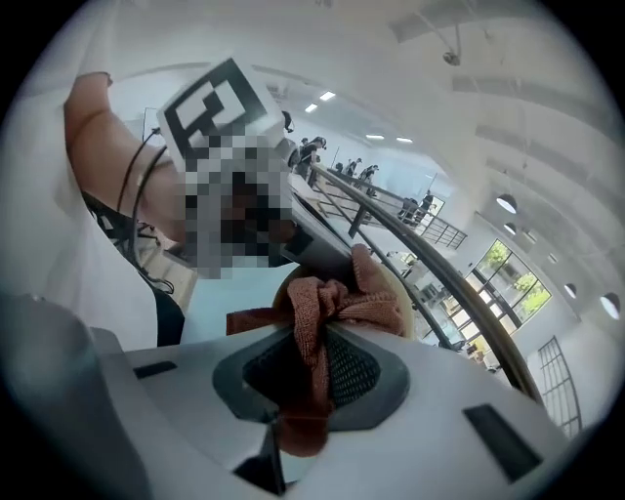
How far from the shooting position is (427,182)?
4.146m

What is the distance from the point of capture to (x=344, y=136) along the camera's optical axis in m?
4.531

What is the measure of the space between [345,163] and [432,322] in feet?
19.291

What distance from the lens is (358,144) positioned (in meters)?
4.710

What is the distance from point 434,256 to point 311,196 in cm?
126.5

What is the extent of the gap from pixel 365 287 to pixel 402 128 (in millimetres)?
3345

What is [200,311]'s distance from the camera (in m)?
0.334

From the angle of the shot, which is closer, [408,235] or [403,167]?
[408,235]

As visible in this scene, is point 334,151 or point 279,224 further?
point 334,151

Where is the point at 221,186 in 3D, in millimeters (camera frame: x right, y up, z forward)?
(-44, 30, 60)

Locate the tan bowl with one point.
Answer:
[398,290]

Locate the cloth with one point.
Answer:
(332,303)

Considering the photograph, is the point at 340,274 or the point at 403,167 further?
the point at 403,167

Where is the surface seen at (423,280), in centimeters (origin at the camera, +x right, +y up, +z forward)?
(533.4, -153.5, 617.4)

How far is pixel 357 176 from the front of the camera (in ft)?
17.025

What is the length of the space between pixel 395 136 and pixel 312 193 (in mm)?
5059

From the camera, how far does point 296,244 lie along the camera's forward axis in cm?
9.8

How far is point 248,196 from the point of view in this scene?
69mm

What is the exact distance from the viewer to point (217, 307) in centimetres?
36.6
